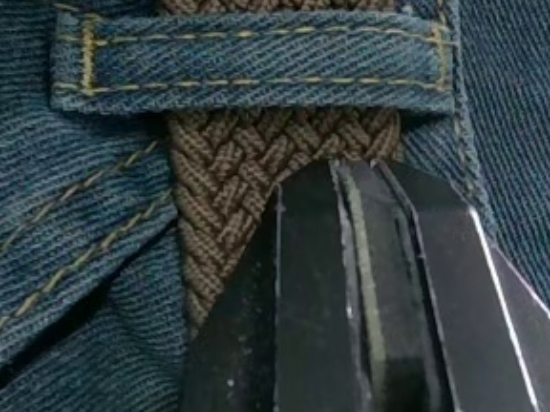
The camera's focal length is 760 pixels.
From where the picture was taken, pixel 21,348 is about 85 mm away.
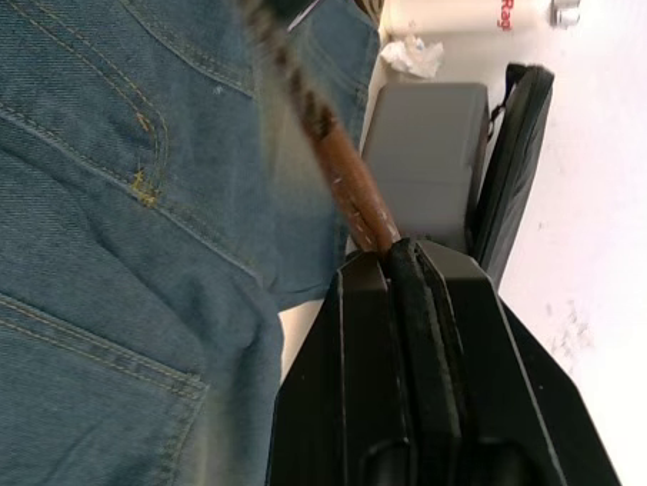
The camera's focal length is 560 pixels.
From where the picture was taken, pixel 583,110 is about 647 mm away.
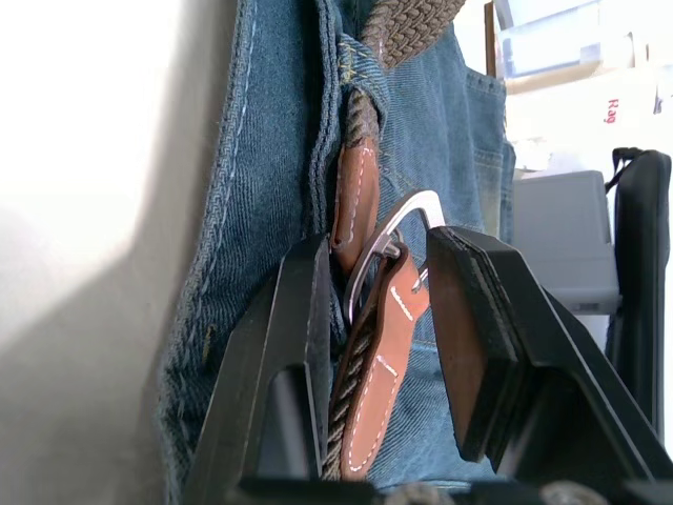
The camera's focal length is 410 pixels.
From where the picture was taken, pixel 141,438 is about 73 mm away.
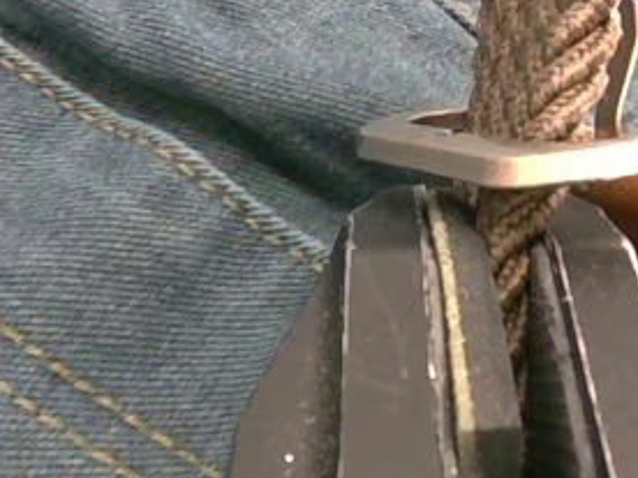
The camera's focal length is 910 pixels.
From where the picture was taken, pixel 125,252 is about 137 mm away.
